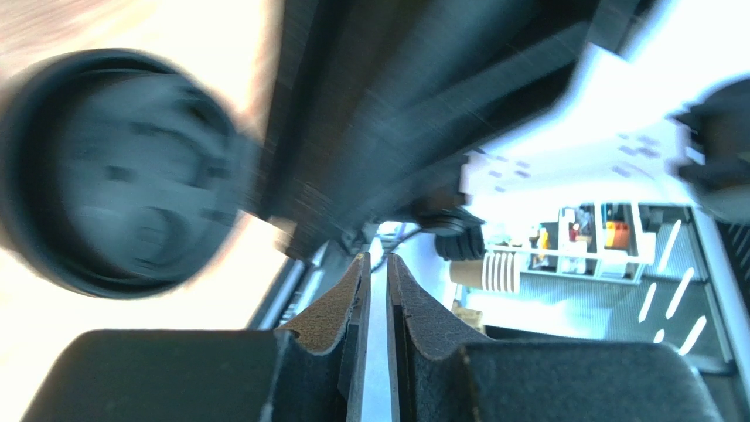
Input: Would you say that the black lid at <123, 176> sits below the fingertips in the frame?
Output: no
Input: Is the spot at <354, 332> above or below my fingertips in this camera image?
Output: below
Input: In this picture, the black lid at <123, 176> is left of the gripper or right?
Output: left
